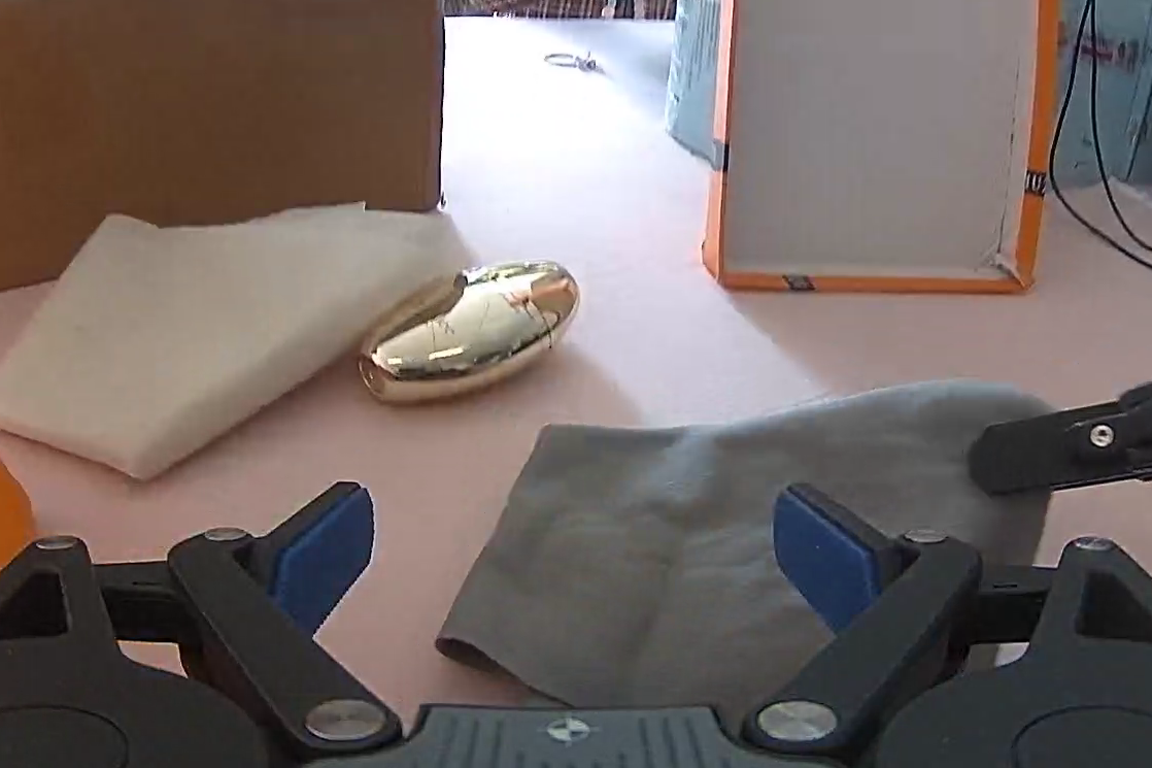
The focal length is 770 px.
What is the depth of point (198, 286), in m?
0.29
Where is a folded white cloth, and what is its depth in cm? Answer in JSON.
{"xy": [196, 319], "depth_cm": 27.8}
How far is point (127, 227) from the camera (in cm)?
31.7
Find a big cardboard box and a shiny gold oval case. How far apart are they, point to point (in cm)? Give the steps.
Big cardboard box: pixel (93, 42), depth ≈ 29.6 cm
Shiny gold oval case: pixel (470, 333), depth ≈ 29.9 cm
Difference in the image plane ≈ 22.9 cm
Depth difference = 29.9 − 29.6 = 0.3 cm
Total distance = √(difference in the image plane² + depth difference²) = √(22.9² + 0.3²) = 22.9 cm
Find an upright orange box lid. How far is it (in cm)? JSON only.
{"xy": [877, 11], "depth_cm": 37.4}
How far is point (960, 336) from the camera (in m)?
0.38
